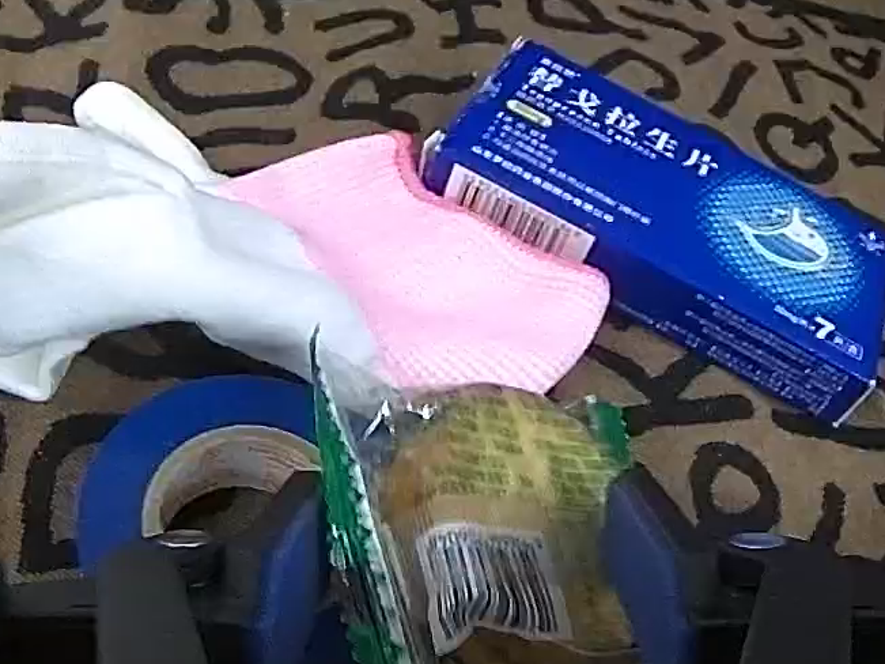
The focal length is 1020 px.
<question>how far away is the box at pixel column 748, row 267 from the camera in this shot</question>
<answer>Around 22.2 cm.</answer>
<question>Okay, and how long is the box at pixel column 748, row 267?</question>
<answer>Around 10.9 cm.</answer>
